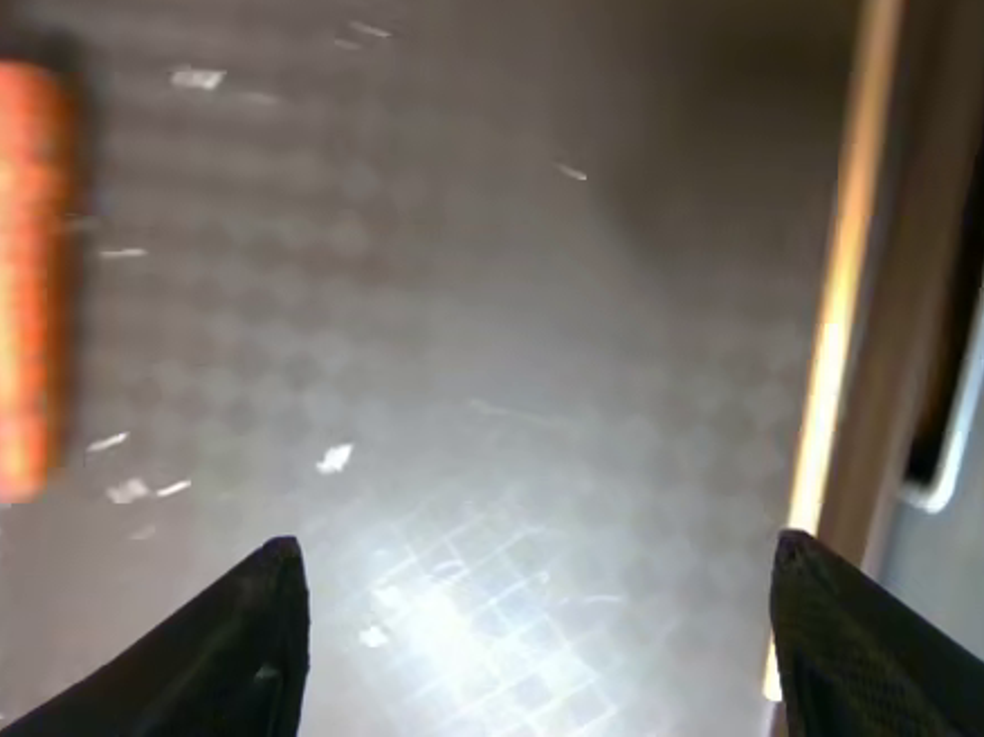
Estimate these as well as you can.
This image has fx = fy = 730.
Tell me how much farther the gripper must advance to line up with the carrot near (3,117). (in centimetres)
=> That'd be 14.0 centimetres.
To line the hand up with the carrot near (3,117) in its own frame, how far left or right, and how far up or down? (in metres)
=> In the gripper frame, pointing the fingers straight at the carrot near (3,117) calls for a shift of 0.156 metres to the left and 0.040 metres up.
